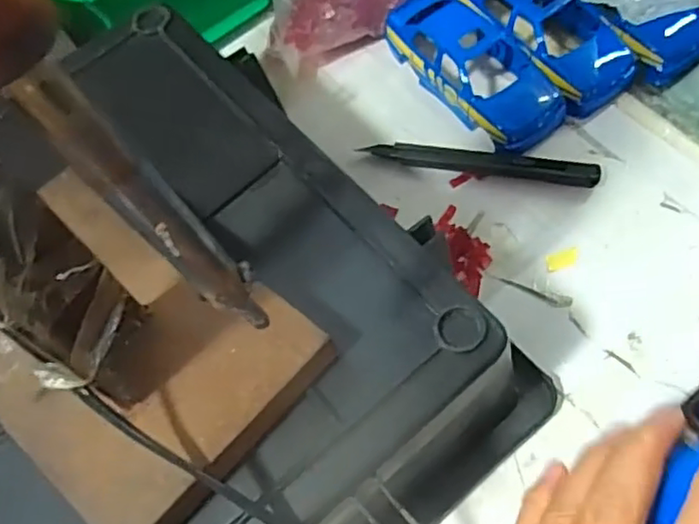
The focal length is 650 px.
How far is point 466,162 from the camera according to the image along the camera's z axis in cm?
39.0

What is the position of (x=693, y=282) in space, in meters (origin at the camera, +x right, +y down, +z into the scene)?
(0.185, 0.011, 0.331)

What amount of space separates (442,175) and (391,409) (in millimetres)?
186

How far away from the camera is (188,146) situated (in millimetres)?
319

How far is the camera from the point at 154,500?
0.740 feet

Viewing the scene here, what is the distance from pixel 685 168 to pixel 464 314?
20.1cm

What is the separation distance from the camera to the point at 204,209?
30.4 cm

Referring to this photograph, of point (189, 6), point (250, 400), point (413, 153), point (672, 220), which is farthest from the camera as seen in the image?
point (189, 6)

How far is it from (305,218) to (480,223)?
0.12 m

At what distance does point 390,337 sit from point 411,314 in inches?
0.49

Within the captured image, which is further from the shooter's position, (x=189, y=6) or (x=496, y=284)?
(x=189, y=6)

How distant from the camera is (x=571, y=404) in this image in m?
0.32

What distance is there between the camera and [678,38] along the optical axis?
0.39 metres

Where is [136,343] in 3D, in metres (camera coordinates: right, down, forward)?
(-0.080, 0.031, 0.258)

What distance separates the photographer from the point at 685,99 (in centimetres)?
38.4

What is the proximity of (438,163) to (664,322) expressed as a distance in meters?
0.16

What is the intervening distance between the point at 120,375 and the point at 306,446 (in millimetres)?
74

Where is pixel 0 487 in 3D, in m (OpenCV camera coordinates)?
(-0.132, 0.086, 0.263)

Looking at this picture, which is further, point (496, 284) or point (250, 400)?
point (496, 284)

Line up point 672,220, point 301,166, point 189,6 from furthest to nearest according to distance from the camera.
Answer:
1. point 189,6
2. point 672,220
3. point 301,166

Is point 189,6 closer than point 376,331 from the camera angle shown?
No

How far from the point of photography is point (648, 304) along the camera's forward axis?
330 mm

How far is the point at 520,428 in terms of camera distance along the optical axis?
0.31 m
